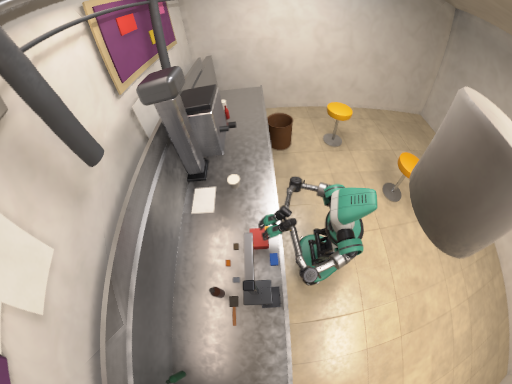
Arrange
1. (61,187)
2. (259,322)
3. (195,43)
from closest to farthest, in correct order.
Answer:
1. (61,187)
2. (259,322)
3. (195,43)

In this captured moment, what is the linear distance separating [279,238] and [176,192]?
0.936 metres

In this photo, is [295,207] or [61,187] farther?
[295,207]

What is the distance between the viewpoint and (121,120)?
1.291 meters

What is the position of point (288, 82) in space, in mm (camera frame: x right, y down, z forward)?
(653, -2199, 3483)

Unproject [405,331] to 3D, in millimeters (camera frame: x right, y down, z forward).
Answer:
(1826, 1704, 1457)

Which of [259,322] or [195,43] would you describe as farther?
[195,43]

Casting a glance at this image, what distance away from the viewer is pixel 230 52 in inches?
114.82

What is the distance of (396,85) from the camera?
3.260 metres

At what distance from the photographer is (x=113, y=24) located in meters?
0.833

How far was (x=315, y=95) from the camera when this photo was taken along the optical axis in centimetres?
372.1

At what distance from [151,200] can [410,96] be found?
5651 millimetres

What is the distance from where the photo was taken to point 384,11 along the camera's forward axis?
76.15 inches

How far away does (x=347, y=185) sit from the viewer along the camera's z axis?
2.721 m

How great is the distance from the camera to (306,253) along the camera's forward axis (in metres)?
1.975

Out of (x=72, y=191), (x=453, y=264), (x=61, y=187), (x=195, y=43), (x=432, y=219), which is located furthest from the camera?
(x=195, y=43)

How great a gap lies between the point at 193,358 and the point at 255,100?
3044 mm

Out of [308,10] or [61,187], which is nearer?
[61,187]

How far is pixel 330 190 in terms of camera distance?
1.261 m

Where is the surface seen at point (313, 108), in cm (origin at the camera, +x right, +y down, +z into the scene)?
(125.9, -182.9, 390.6)

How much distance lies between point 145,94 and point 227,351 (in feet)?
5.955

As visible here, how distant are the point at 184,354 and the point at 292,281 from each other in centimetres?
141.2

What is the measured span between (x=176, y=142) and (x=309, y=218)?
6.037 feet
